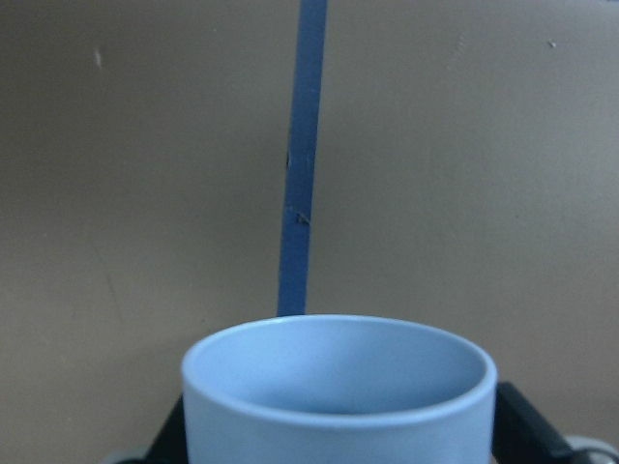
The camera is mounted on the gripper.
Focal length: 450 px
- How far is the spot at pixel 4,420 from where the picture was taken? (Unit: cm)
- Roughly 15.2 centimeters
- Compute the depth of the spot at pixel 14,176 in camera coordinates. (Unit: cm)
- Roughly 15.5 centimeters
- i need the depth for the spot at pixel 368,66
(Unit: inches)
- Roughly 6.4 inches
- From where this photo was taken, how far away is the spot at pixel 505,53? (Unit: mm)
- Roughly 163 millimeters
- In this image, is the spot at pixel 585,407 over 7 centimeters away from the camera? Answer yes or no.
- Yes
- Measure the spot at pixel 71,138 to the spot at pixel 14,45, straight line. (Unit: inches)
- Roughly 1.5 inches
